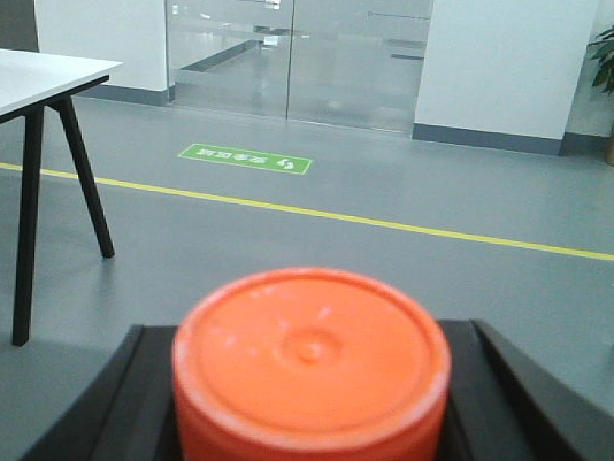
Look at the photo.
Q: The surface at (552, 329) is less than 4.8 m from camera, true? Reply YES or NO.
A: YES
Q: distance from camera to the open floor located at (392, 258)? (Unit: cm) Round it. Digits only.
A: 232
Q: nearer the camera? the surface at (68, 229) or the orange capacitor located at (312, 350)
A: orange capacitor located at (312, 350)
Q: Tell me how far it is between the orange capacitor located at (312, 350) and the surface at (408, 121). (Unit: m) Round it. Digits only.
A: 3.95
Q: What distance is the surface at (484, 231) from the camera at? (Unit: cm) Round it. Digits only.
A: 262
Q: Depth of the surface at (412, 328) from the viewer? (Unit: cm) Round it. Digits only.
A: 9
